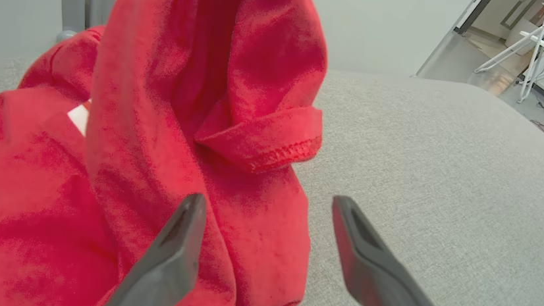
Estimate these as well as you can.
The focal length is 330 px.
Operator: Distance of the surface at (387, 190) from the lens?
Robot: 12.0 inches
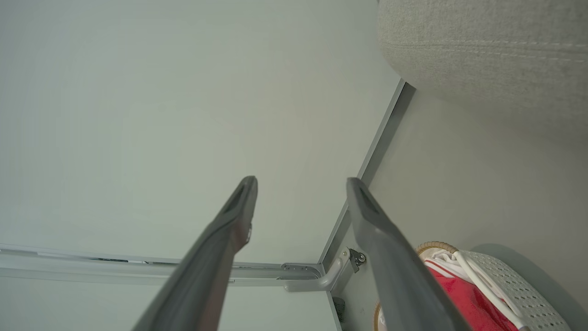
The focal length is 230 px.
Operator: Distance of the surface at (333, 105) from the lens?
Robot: 25.4 inches
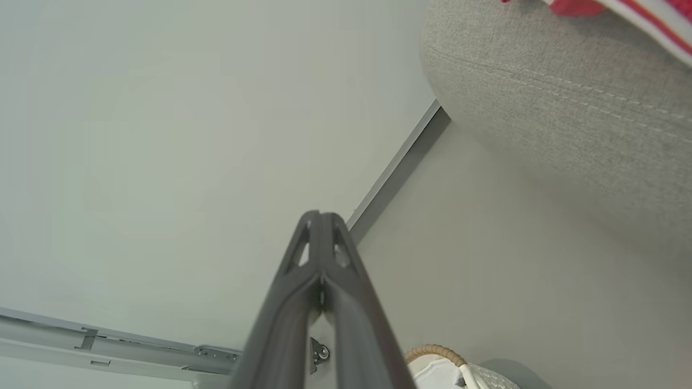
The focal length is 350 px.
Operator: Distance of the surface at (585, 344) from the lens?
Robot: 17.1 inches
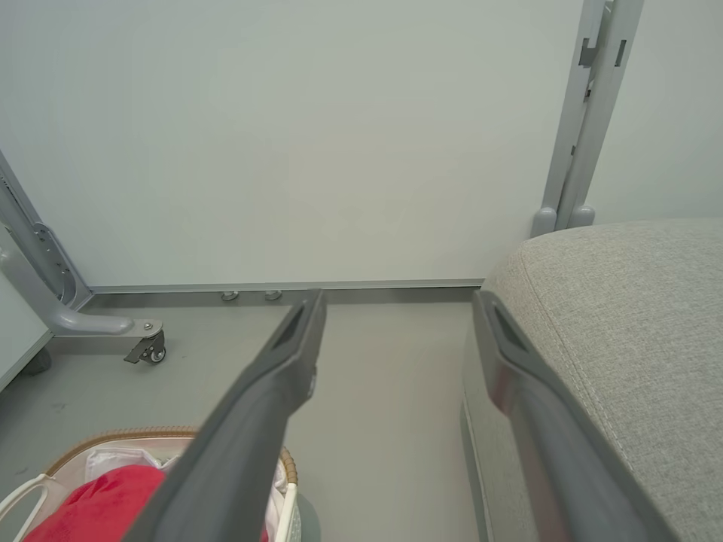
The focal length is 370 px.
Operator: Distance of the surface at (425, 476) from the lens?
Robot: 20.3 inches
